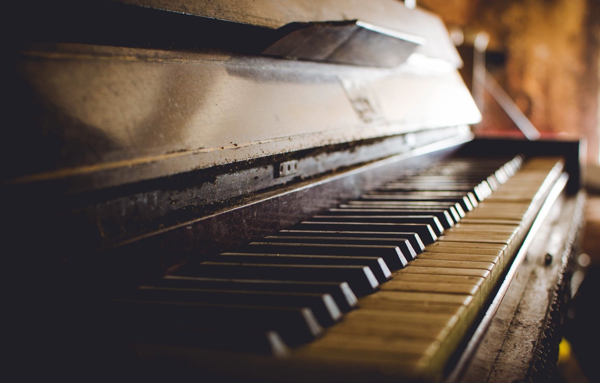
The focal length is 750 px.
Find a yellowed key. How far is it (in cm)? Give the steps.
Position in the image: (449, 273)
Opposite edges: (398, 271), (491, 279)
Size in pixels = sqrt((491 - 398)^2 + (279 - 271)^2) = 93 px
Real size ≈ 4.6 cm
Distance = focal length * real size / size in pixels = 750 * 4.6 / 93 = 37.1 cm
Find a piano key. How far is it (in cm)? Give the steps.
Position in the image: (245, 298)
Opposite edges: (122, 296), (338, 309)
Size in pixels = sqrt((338 - 122)^2 + (309 - 296)^2) = 216 px
Real size ≈ 9.0 cm
Distance = focal length * real size / size in pixels = 750 * 9.0 / 216 = 31.2 cm
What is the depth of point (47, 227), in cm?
30.1
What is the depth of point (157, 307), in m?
0.310
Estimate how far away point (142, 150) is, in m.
0.343
